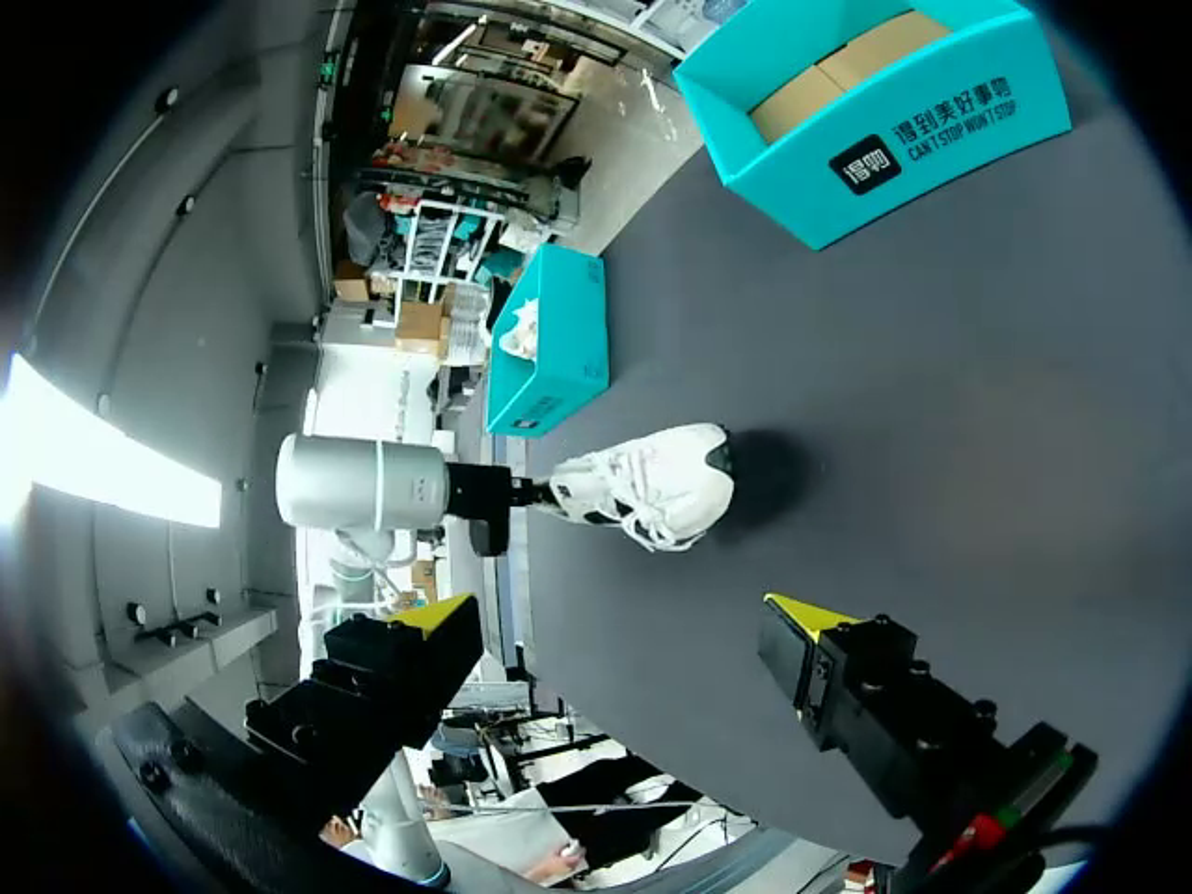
depth of the shoebox at (541, 392)
Answer in a sentence.
Answer:
It's 692 millimetres away.
Judging by the image, how wide do you think the shoe at (660, 485) is? Tell me briefly.
Answer:
Just about 107 millimetres.
I want to know how far the shoebox at (541, 392) is from the shoe at (660, 485). Tell me briefly.
Answer:
Roughly 421 millimetres.
Give me the range from the camera to the shoe at (660, 485). Tell me briefly.
Answer:
Around 339 millimetres.
